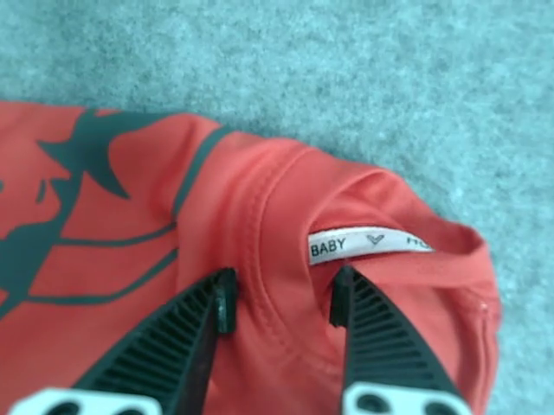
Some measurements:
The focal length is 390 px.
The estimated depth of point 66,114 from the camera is 13.4 centimeters.
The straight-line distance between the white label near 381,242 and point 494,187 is 5.0 centimeters.
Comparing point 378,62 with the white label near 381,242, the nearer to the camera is the white label near 381,242.
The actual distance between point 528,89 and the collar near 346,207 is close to 8.2 centimeters.
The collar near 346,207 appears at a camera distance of 12.5 centimeters.
